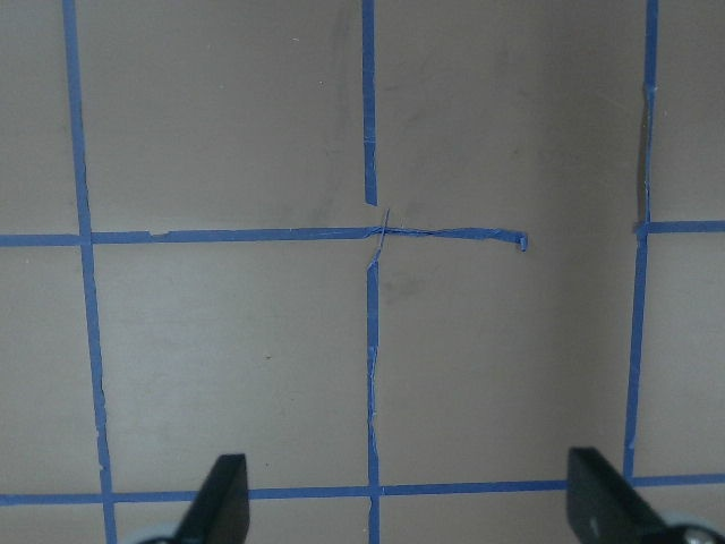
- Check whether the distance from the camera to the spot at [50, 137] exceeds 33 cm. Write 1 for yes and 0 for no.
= 1
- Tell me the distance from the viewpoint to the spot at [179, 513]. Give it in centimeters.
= 48.9
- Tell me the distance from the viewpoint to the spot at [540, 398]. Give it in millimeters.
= 481
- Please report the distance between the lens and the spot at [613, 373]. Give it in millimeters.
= 479
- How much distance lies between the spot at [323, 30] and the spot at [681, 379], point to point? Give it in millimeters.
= 442
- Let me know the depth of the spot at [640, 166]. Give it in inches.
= 17.8
